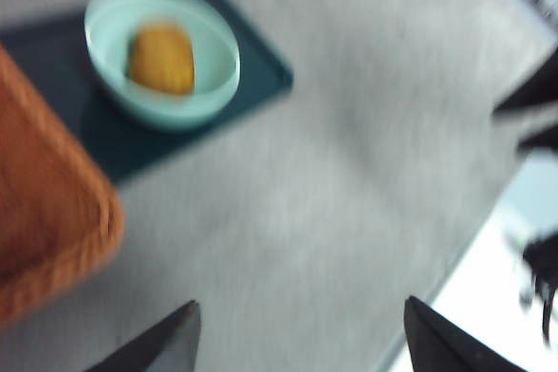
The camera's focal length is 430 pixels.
Q1. If someone blew on the wicker basket @ <42, 188> from the side facing the middle of the photo, which way would it drift in the image, right or left?
A1. Left

Q2. Which way does the olive-brown fruit travel if it's shoved inward, toward the photo's middle, left or right?
A2. Right

Q3. Is the horizontal gap from the olive-brown fruit to the left edge bigger than half the image width?
A3. No

